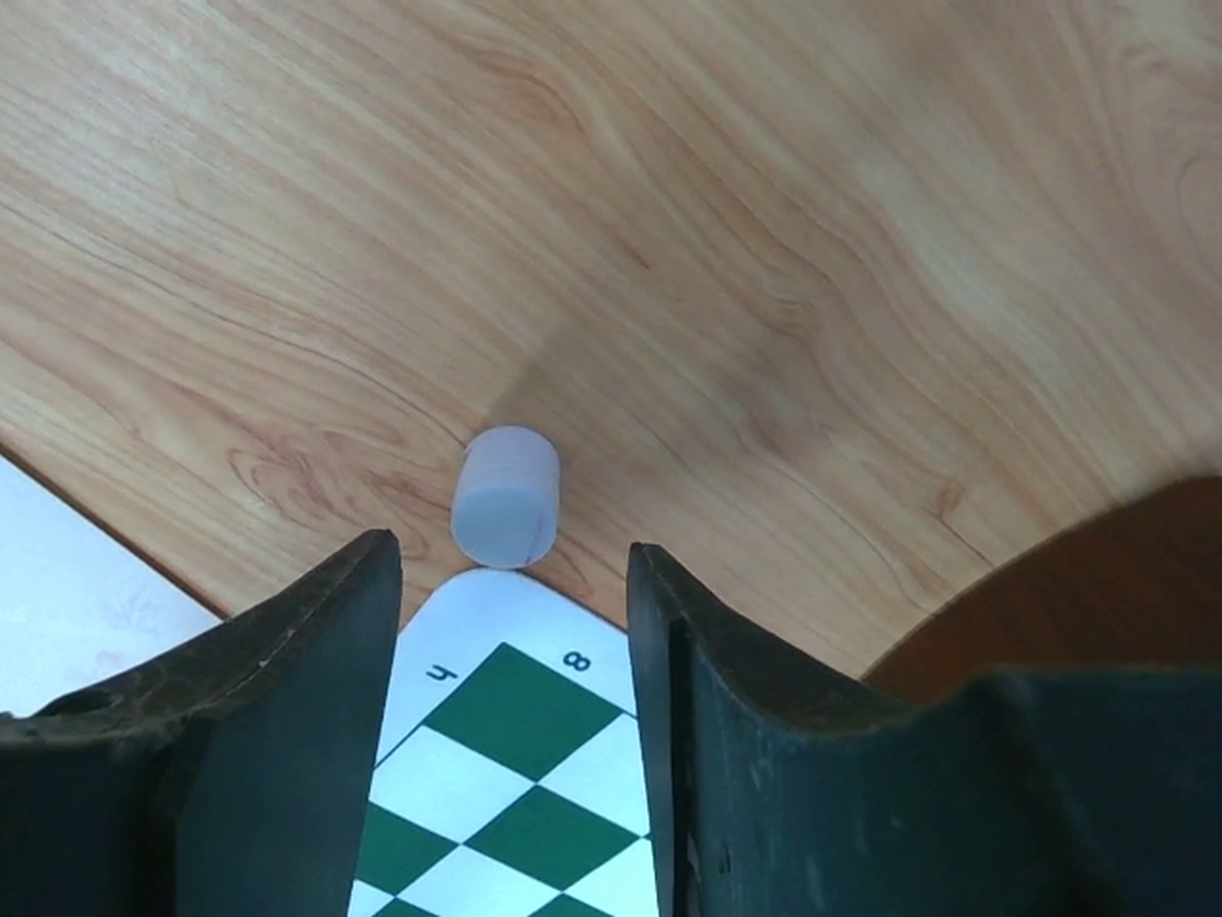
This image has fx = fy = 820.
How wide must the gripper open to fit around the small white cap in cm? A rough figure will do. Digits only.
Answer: 2
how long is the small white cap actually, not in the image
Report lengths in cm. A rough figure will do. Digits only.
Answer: 3
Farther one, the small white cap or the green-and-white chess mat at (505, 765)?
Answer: green-and-white chess mat
